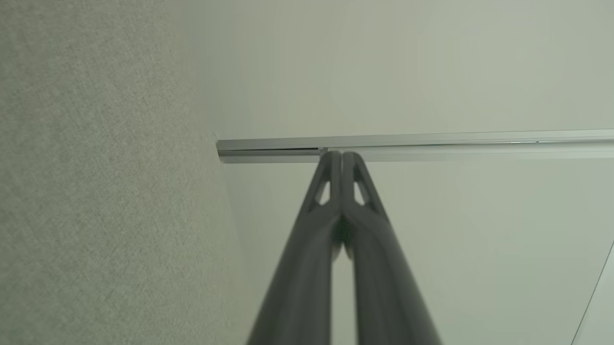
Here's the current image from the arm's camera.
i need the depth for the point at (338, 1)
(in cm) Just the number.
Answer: 58.3
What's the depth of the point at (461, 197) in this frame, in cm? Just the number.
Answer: 78.6
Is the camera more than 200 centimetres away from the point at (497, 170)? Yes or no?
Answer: no
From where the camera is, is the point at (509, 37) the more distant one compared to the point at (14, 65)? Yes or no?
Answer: yes
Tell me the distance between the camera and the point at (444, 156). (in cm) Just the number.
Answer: 73.1
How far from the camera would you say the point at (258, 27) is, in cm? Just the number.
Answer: 62.8
